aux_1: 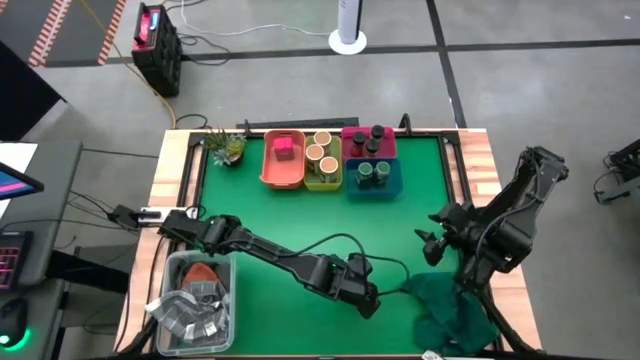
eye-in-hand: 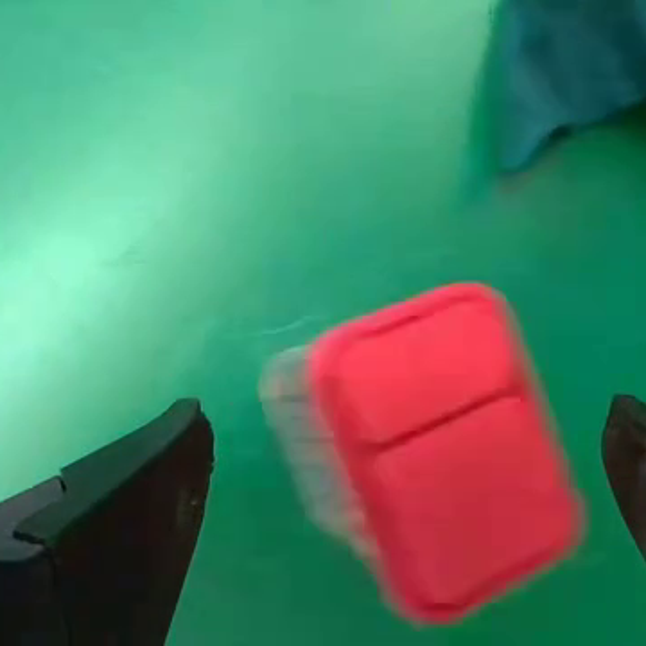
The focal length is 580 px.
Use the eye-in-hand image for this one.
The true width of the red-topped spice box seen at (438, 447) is 7 cm.
